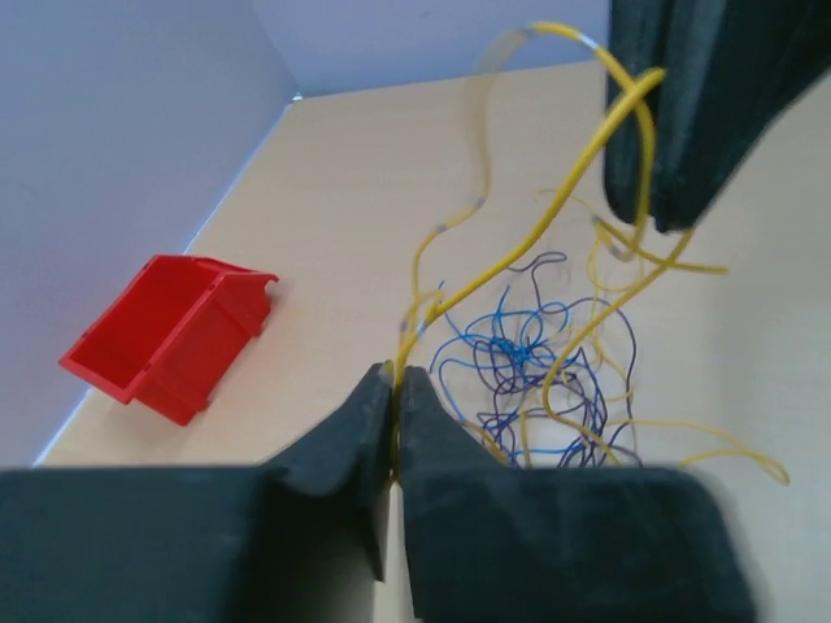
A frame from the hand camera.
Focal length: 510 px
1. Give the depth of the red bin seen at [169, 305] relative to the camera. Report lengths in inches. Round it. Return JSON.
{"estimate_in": 22}
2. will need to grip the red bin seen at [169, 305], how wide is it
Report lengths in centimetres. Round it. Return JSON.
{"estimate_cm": 13}
